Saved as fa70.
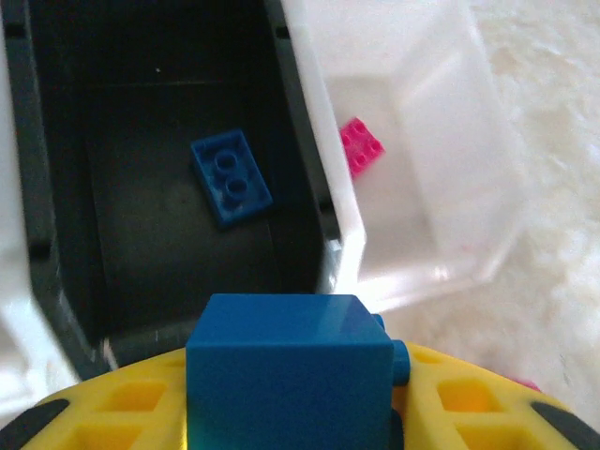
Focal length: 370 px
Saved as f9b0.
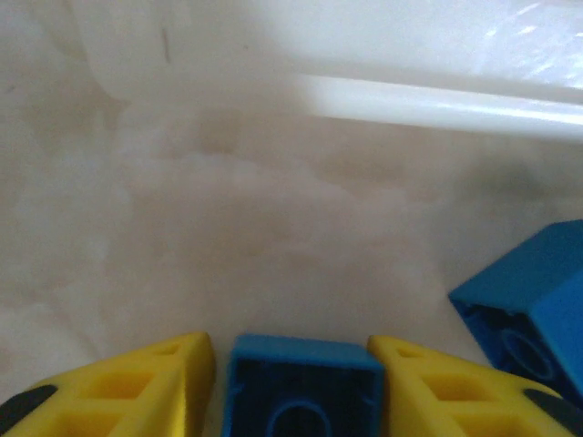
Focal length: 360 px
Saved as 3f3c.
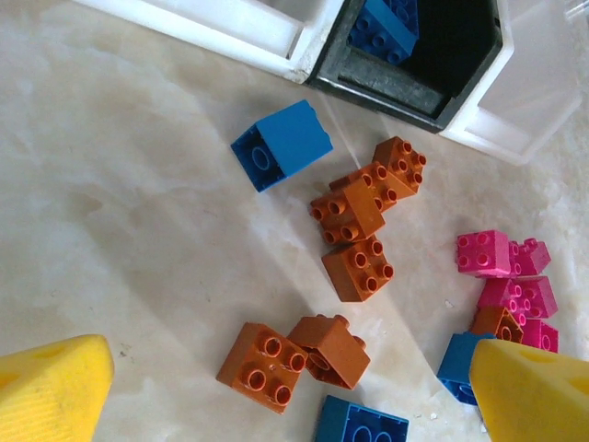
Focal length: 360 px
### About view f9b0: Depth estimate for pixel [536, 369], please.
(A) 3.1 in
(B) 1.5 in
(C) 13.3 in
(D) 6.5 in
A

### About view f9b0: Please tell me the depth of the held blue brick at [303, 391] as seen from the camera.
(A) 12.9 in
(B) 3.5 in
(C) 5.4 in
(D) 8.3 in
B

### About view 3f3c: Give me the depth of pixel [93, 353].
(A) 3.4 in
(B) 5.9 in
A

